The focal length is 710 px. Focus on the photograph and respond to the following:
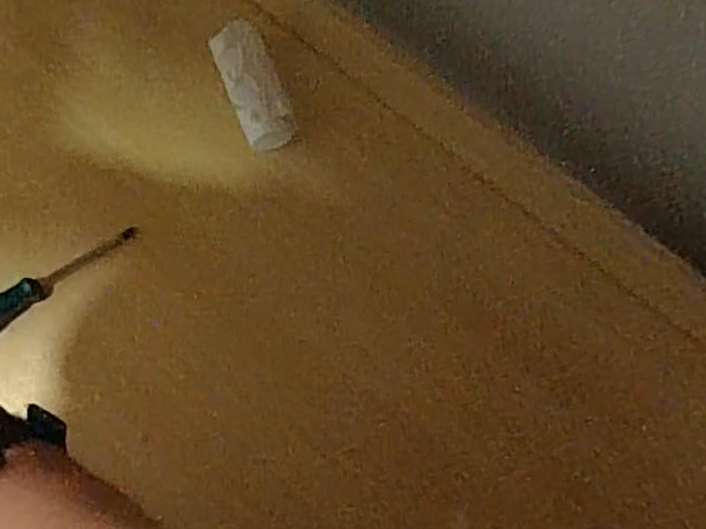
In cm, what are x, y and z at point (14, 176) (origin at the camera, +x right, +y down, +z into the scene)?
(-32.9, -8.6, 66.2)

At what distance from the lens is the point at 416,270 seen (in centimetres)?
68.9

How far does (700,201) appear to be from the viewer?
660 mm

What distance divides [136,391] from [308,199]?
9.58 inches

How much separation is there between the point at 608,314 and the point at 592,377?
62 mm

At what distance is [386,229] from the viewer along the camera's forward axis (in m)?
0.682

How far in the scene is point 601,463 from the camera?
0.696 metres

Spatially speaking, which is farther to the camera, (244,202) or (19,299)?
(244,202)

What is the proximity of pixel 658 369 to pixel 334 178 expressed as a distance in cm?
35.3

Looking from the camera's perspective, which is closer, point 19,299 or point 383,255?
point 19,299

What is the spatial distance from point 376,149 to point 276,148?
0.098 meters

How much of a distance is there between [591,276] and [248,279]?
1.059 ft

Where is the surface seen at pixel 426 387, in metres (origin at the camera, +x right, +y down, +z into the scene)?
(0.070, 0.120, 0.697)

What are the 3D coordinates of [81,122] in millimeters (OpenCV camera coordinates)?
(-276, -144, 698)

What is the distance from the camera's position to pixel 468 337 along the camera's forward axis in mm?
697

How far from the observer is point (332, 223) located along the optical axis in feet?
2.210

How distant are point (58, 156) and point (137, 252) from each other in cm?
13.3

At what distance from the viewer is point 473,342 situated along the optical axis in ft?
2.293

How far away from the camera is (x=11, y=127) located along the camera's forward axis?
0.685 meters

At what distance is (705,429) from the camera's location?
0.678 m
